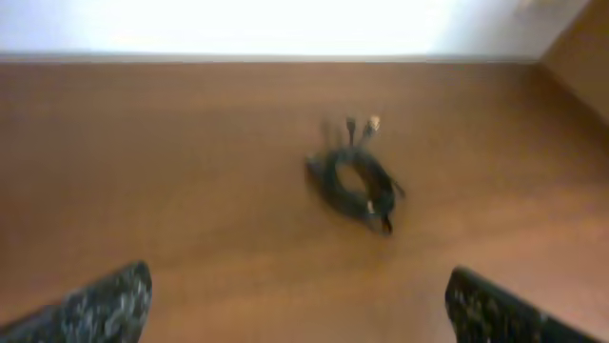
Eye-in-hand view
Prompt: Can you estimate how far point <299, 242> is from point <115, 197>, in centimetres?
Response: Around 25.6 cm.

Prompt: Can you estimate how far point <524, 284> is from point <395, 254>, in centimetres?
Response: Around 20.8 cm.

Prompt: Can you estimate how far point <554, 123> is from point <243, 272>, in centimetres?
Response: Around 81.3 cm.

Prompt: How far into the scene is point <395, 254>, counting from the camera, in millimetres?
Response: The depth is 449 mm.

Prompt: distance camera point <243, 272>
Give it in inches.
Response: 15.4 in or so.

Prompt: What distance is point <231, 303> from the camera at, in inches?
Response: I'd estimate 14.5 in.

